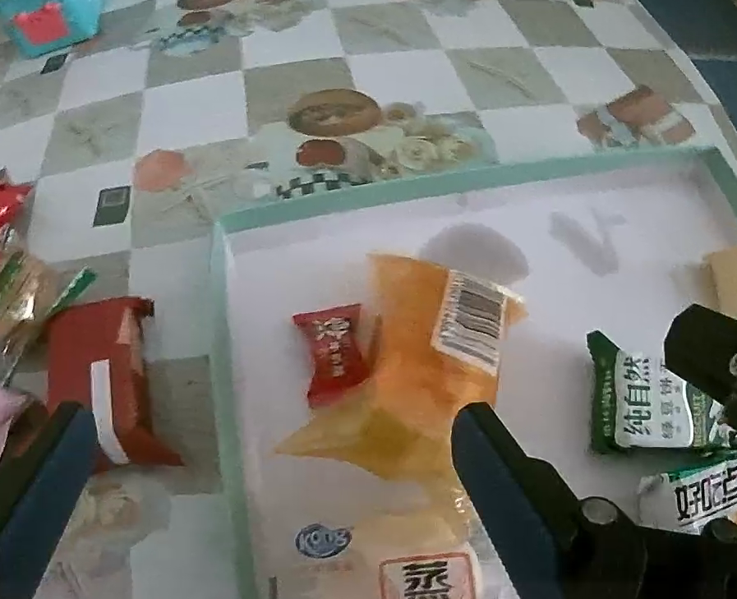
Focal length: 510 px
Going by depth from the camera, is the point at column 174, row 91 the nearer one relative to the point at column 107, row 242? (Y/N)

N

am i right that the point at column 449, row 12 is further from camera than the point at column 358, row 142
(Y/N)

Y

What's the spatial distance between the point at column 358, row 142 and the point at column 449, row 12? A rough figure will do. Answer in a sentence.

Measured point to point, the point at column 358, row 142 and the point at column 449, row 12 are 15 cm apart.

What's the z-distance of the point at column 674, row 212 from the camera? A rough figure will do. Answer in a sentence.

Seen from the camera, the point at column 674, row 212 lies at a depth of 25 cm.

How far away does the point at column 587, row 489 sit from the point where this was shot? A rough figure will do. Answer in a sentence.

Measured from the camera, the point at column 587, row 489 is 19 cm away.

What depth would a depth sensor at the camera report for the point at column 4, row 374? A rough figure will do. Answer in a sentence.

Relative to the camera, the point at column 4, row 374 sits at a depth of 17 cm.

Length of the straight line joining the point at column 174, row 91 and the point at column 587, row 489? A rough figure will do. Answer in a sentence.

From the point at column 174, row 91 to the point at column 587, row 489 it is 31 cm.

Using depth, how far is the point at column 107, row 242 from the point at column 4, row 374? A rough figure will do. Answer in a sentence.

The point at column 4, row 374 lies at a distance from the point at column 107, row 242 of about 9 cm.

